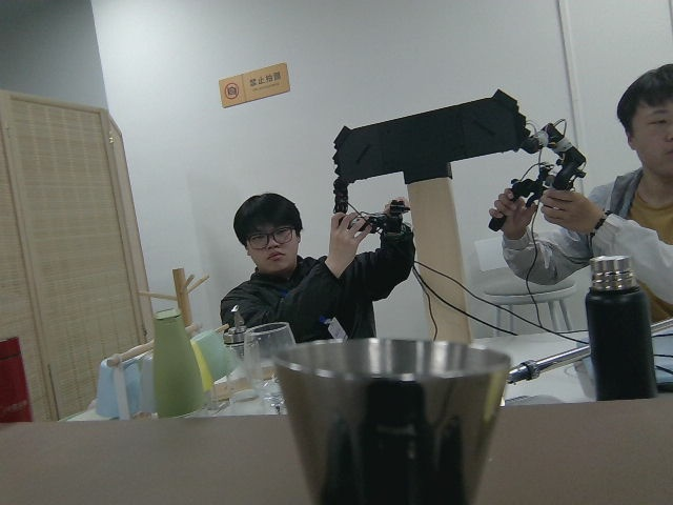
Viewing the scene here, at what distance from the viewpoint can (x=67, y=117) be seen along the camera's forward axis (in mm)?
1773

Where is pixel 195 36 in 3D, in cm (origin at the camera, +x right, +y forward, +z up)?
(-76.7, 263.7, 118.2)

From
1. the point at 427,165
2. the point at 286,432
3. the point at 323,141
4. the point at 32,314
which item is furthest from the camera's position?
the point at 323,141

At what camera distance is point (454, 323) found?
3.609 ft

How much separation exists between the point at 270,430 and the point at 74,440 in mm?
277

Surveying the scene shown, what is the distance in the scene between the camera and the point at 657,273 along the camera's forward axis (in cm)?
104.8

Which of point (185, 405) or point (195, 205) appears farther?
point (195, 205)

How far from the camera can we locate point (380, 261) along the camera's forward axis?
140.5cm

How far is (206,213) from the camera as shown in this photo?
8.871 feet

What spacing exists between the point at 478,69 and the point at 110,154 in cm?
164.5

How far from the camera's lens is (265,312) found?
129.5 centimetres

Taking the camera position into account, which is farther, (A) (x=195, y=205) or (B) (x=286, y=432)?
(A) (x=195, y=205)

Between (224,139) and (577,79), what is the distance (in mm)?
1741

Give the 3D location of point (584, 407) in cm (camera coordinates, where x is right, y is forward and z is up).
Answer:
(24.1, 47.6, -14.9)

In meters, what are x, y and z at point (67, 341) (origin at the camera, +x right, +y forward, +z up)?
(-0.919, 1.666, -0.294)

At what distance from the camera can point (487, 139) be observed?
105.2 cm

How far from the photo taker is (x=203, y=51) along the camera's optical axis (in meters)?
2.63

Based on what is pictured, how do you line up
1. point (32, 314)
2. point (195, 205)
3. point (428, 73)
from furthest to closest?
point (195, 205) → point (428, 73) → point (32, 314)

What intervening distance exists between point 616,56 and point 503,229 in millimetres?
1399

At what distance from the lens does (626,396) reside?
22.99 inches

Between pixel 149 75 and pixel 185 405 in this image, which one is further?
pixel 149 75

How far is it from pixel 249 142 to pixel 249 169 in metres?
0.14

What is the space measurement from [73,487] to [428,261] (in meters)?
0.82
